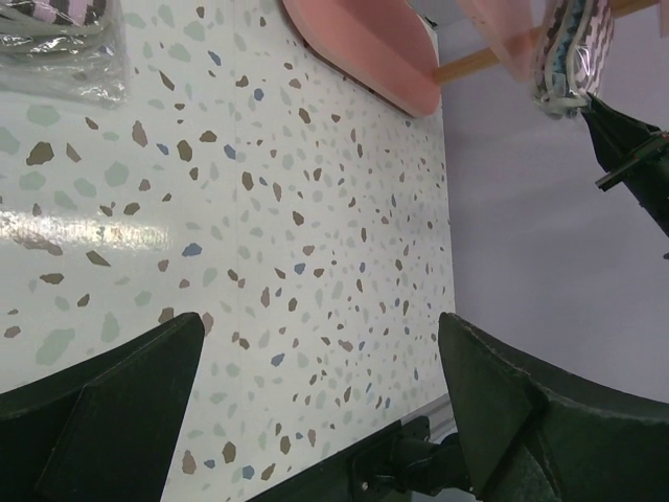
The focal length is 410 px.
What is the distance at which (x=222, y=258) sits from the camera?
0.382 metres

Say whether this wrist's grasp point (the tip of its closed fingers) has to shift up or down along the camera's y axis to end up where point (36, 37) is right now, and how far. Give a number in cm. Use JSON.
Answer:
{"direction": "up", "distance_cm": 15.6}

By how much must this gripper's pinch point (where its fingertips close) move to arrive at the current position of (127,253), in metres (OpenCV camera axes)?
(-0.158, -0.025, 0.165)

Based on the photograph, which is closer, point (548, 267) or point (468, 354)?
point (468, 354)

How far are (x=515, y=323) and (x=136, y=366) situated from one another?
2.492 feet

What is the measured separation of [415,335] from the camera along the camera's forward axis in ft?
2.155

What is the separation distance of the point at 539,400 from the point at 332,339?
16.91 inches

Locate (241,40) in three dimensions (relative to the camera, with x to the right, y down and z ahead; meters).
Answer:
(-0.104, -0.223, 0.422)

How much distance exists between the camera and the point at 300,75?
0.489 metres

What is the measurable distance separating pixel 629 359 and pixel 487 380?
0.704 metres

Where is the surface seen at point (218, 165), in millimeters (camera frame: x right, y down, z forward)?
(-116, -84, 388)

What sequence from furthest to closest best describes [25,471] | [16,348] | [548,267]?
1. [548,267]
2. [16,348]
3. [25,471]

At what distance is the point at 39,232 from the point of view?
0.270 meters

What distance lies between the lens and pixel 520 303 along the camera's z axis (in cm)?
75.0

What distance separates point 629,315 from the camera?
647mm

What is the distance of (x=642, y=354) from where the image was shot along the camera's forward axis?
635mm

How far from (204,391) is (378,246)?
0.324m

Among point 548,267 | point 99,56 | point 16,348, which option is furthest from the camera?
point 548,267

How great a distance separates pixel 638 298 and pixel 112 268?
2.395 ft

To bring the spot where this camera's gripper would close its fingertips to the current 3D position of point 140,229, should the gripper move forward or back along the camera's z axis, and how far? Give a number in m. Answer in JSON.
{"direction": "forward", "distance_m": 0.176}

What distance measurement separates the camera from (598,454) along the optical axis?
59 mm

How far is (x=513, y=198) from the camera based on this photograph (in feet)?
2.505

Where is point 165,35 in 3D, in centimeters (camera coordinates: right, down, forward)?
(-15.4, -19.2, 35.4)

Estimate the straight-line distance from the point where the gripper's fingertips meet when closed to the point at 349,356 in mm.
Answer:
385

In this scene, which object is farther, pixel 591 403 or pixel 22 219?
pixel 22 219

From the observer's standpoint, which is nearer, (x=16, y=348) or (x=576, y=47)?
(x=16, y=348)

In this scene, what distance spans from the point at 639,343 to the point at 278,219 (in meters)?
0.602
